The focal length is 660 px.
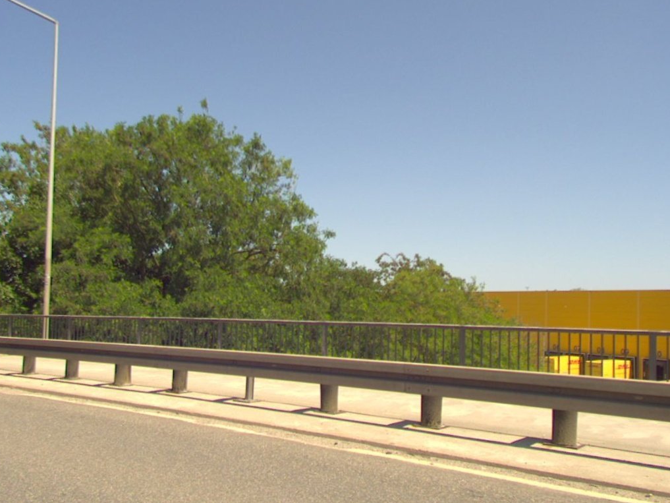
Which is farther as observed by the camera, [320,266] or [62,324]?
[320,266]

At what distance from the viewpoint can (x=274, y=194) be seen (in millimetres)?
25453

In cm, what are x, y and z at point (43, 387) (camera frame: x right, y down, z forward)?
(-484, 218, 1047)

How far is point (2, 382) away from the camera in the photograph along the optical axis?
7841 mm

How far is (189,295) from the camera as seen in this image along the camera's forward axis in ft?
61.0

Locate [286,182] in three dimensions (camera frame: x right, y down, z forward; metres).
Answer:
(-1.91, -2.62, 25.83)

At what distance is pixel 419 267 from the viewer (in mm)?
38650

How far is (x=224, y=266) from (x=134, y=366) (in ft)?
37.2

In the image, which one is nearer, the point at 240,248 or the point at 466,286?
the point at 240,248

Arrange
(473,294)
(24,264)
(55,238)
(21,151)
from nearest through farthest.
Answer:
(55,238)
(24,264)
(21,151)
(473,294)

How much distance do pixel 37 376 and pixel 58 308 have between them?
3.90 m

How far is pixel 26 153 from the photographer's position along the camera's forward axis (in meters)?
28.0

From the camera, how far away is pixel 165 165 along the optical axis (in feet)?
73.9

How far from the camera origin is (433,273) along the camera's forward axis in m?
34.3

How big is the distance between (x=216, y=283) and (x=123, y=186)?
553 centimetres

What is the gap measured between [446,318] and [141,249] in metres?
14.3

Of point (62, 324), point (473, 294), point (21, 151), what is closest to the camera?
point (62, 324)

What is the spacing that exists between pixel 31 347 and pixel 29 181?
19.4 m

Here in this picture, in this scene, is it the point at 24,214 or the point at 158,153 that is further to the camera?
the point at 24,214

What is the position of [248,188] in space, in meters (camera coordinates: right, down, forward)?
(-3.09, -2.16, 23.11)

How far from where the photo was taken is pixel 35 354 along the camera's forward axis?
10616mm

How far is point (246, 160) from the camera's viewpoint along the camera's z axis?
2410 cm

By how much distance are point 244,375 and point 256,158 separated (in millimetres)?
16348
